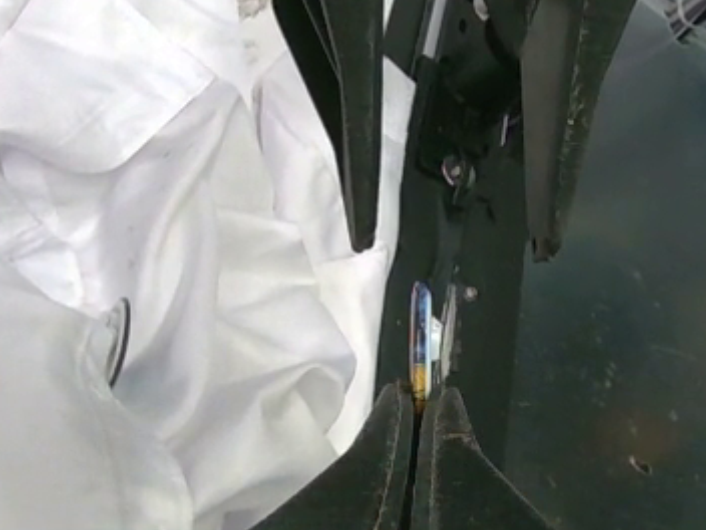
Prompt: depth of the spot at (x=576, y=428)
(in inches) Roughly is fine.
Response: 23 inches.

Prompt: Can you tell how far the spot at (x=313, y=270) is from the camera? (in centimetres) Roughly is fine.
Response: 49 centimetres.

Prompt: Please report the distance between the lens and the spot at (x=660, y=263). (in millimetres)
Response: 693 millimetres.

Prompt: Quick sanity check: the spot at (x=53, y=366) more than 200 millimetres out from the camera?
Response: Yes.

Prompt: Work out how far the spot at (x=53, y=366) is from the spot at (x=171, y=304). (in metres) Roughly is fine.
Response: 0.09 metres.

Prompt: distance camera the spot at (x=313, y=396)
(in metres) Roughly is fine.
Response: 0.38 metres.

